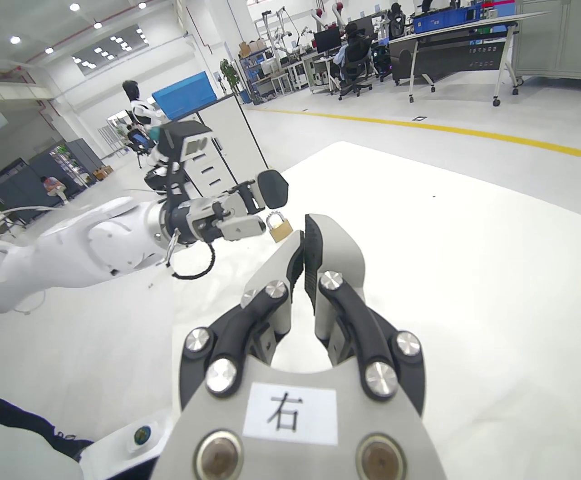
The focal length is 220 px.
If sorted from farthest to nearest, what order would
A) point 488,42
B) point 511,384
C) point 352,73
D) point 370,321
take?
point 352,73
point 488,42
point 511,384
point 370,321

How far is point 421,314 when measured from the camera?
0.804 feet

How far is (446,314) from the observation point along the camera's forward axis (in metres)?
0.235

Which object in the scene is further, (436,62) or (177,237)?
(436,62)

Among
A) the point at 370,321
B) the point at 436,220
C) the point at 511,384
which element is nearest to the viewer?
the point at 370,321

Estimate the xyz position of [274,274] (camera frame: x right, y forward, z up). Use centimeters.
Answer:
(-0.7, 9.5, -2.0)

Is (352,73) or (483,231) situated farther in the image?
(352,73)

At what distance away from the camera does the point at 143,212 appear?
0.292m

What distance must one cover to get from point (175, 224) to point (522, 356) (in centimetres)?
39.5

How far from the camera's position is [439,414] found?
0.582ft

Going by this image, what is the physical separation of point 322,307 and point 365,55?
481.4 cm

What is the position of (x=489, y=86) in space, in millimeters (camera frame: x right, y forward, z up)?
(2235, 2266, 1602)

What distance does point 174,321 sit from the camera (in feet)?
1.328

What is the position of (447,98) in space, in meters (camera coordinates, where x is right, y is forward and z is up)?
(1.780, 2.381, 1.477)

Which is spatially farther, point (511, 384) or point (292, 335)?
point (292, 335)

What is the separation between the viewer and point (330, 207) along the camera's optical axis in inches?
18.32

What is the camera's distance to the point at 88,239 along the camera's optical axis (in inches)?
11.01

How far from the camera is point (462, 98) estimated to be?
7.421 ft

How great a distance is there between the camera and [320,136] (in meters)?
3.044

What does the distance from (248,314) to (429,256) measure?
29.8 centimetres

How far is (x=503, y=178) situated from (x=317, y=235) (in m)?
1.761

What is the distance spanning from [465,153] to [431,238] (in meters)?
1.774

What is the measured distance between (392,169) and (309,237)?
44.2 centimetres
